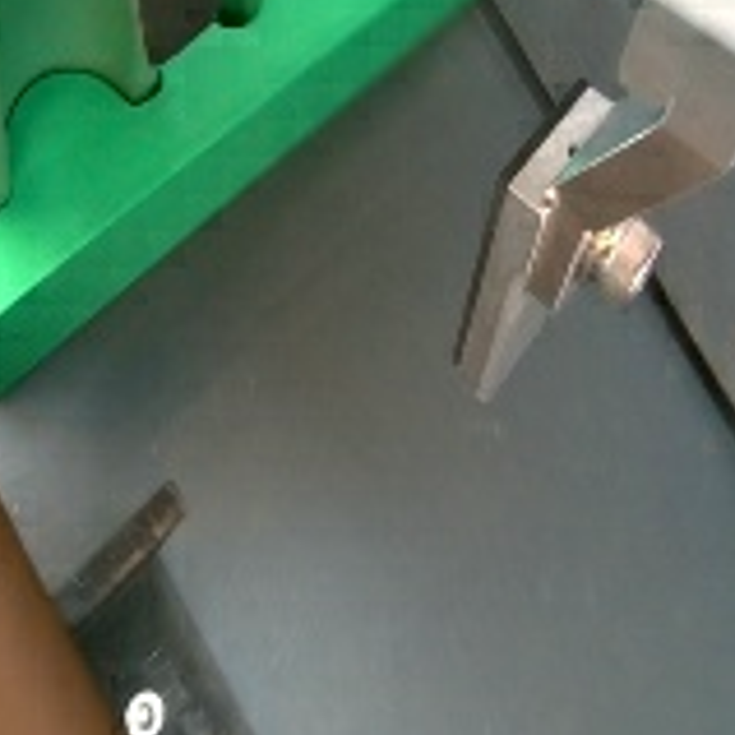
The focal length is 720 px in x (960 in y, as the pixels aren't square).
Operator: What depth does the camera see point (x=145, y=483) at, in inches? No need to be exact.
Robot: I'd estimate 9 in.
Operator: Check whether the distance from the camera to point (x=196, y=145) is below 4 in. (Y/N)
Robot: N
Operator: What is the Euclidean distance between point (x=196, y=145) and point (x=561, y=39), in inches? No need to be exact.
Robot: 7 in or so.
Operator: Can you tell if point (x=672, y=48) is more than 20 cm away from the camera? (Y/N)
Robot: N
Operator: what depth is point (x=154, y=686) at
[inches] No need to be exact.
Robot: Point (x=154, y=686) sits about 8 in away.
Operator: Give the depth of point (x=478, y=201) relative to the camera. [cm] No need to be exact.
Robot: Maybe 29 cm.
